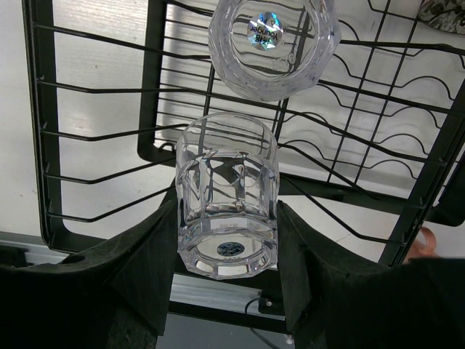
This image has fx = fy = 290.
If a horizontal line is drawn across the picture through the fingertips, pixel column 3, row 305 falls below it.
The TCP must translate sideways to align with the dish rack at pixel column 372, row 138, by 17.5 centimetres right.
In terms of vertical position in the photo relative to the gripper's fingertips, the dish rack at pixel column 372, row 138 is further up.
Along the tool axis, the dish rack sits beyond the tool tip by 18.6 centimetres.
